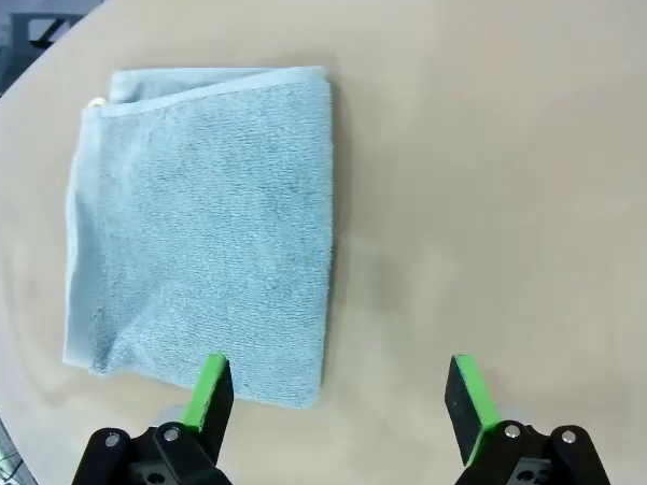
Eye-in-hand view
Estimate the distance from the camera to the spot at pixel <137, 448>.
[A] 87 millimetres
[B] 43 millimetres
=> A
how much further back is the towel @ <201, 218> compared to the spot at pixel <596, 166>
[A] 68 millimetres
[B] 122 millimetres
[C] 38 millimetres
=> A
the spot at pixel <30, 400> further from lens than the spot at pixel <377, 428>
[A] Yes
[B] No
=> A
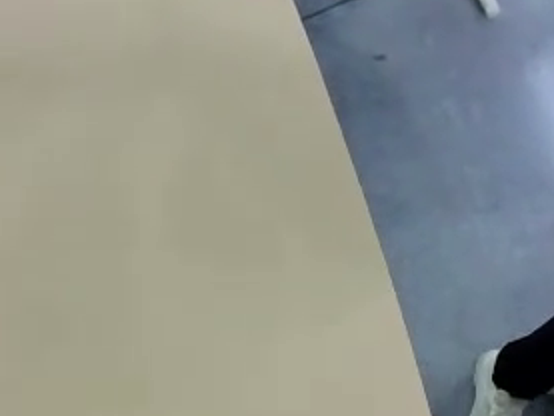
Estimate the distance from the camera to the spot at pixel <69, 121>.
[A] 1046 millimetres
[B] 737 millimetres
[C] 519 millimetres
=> B
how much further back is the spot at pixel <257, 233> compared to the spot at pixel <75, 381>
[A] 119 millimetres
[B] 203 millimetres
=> A
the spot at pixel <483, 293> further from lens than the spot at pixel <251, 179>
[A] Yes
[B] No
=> A
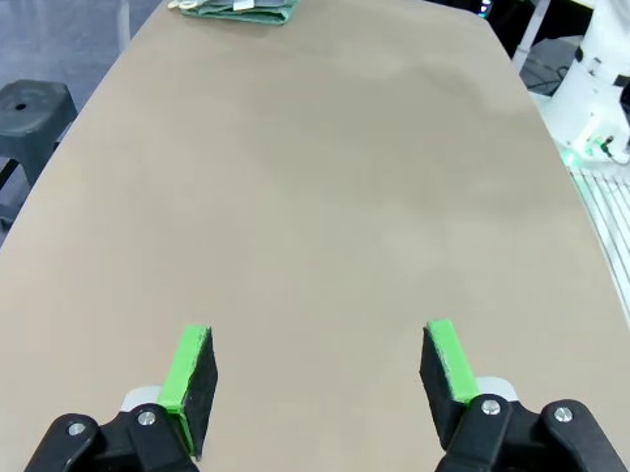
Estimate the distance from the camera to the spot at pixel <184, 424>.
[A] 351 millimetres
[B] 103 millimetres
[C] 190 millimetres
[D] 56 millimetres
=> B
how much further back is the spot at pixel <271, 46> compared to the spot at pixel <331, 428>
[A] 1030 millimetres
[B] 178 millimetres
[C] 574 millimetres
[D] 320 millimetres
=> D
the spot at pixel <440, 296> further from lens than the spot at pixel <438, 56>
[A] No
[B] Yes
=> A
